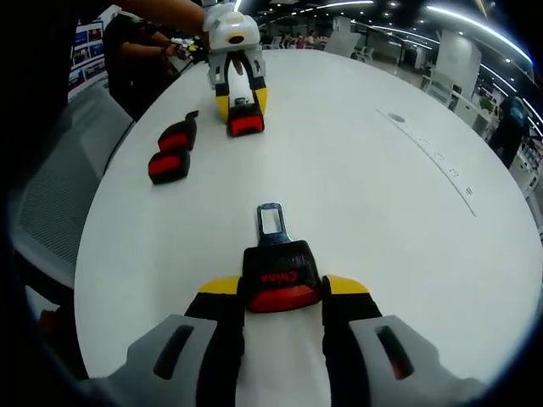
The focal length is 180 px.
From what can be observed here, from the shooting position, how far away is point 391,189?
18.1cm

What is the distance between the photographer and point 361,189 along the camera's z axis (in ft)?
0.596

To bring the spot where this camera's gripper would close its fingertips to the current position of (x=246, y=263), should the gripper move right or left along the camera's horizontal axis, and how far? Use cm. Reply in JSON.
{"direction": "left", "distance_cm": 2.5}

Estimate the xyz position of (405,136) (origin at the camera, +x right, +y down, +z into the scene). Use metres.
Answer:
(0.249, -0.127, 0.267)

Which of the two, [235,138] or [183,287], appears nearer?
[183,287]

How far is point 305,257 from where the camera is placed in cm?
11.4

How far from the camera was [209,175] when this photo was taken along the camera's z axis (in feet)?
0.655

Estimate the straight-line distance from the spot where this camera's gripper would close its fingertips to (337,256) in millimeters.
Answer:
50

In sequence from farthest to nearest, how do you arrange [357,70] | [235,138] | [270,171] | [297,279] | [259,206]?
[357,70], [235,138], [270,171], [259,206], [297,279]

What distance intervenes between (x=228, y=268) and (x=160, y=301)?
7.1cm

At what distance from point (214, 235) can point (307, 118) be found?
0.802 ft

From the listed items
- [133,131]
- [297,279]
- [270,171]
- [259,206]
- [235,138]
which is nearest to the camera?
[297,279]

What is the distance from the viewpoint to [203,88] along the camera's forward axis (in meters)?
0.469

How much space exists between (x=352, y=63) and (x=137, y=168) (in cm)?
111.0

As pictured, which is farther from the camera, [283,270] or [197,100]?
[197,100]

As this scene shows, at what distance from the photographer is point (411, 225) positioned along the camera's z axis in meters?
0.151

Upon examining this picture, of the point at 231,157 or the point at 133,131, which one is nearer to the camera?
the point at 231,157

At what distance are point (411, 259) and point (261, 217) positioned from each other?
149 millimetres

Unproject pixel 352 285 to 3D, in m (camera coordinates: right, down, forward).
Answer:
(0.042, 0.047, 0.086)

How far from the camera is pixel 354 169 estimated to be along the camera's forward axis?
0.202m

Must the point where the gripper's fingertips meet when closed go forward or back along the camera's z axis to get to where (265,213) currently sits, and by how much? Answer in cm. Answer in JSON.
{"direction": "forward", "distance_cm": 3.7}

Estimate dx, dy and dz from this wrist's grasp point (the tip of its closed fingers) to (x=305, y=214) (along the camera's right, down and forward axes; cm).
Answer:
(2.2, -4.9, 3.8)

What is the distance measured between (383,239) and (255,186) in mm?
137

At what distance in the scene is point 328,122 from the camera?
27.5 cm

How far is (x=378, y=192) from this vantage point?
179mm

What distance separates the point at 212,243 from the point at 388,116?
16.11 inches

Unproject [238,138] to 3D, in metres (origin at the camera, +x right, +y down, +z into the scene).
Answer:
(-0.055, -0.091, 0.246)
